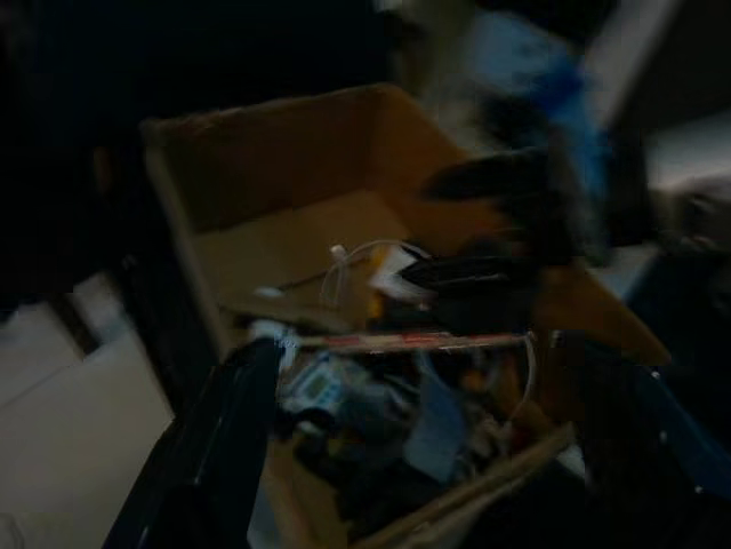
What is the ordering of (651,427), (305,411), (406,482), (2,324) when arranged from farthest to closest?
(2,324) > (305,411) > (406,482) > (651,427)

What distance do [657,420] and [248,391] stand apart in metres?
0.068

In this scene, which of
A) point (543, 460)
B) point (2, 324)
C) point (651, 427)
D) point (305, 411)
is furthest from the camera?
point (2, 324)

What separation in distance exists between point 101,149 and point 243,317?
0.239m

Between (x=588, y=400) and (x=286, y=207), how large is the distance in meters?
0.628

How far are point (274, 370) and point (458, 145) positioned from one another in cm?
47.9

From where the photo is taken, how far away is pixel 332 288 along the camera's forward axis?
597mm

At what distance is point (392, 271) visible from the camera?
1.804 feet

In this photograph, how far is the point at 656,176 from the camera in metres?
0.243

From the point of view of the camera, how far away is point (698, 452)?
66 mm

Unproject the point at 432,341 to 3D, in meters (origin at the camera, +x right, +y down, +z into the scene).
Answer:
(0.065, 0.070, 0.485)

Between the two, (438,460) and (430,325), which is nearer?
(438,460)

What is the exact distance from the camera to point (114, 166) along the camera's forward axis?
51.2 cm

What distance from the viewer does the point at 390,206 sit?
0.710 meters

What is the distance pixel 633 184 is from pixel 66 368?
1.068 m

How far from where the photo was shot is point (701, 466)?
0.065m

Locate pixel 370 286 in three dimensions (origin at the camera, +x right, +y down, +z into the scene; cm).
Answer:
(0.1, 1.7, 60.5)

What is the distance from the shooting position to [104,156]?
50.3 centimetres

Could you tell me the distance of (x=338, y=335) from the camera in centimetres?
53.2

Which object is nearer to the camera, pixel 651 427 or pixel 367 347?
pixel 651 427

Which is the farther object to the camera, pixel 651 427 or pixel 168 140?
pixel 168 140

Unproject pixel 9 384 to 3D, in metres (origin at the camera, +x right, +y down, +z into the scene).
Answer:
(-0.716, 0.220, 0.919)

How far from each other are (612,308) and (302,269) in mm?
370
